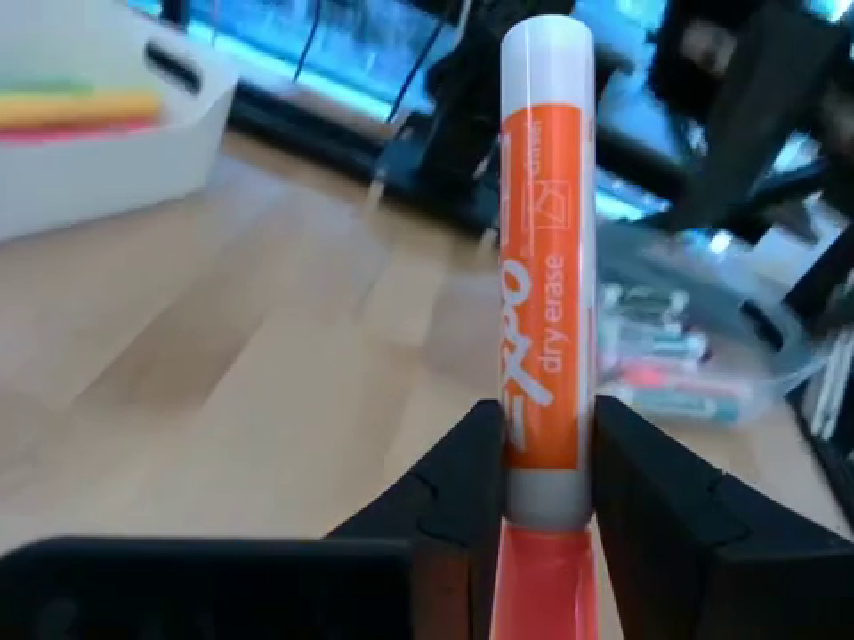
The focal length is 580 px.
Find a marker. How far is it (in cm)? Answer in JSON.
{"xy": [547, 45], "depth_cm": 10.2}
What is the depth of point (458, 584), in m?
0.05
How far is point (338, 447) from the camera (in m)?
0.29
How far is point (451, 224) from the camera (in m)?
0.51
